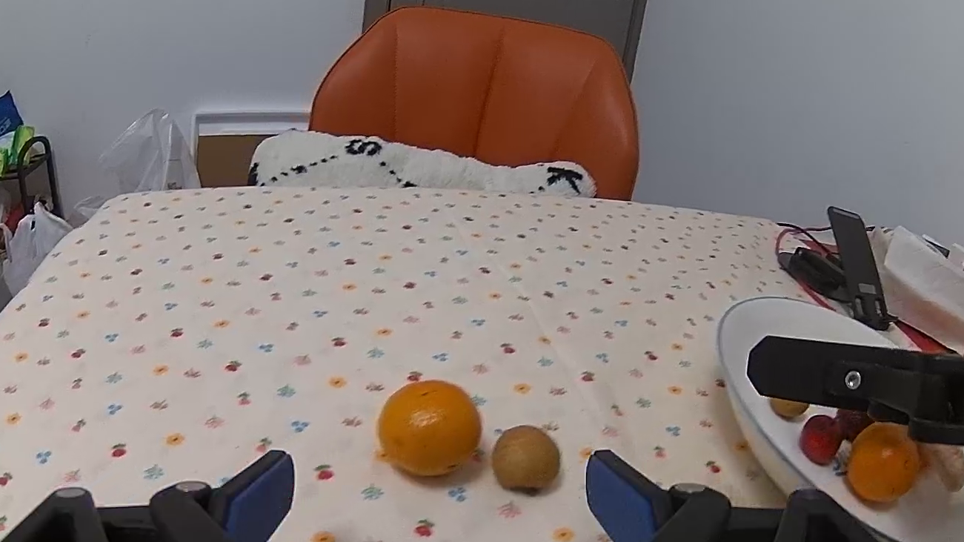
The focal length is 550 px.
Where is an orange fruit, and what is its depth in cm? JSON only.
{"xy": [430, 426], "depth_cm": 19.9}
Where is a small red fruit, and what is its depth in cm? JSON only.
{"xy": [820, 440], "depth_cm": 22.8}
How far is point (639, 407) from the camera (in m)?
0.267
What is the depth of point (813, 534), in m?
0.078
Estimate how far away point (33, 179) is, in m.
1.318
